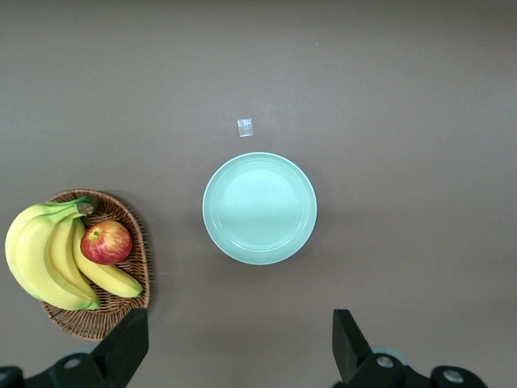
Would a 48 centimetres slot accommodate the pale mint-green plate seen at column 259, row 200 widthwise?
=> Yes
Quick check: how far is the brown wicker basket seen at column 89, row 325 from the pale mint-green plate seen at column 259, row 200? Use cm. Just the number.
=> 40
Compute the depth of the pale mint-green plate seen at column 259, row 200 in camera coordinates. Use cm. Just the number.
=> 56
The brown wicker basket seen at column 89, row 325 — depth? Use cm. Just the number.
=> 58
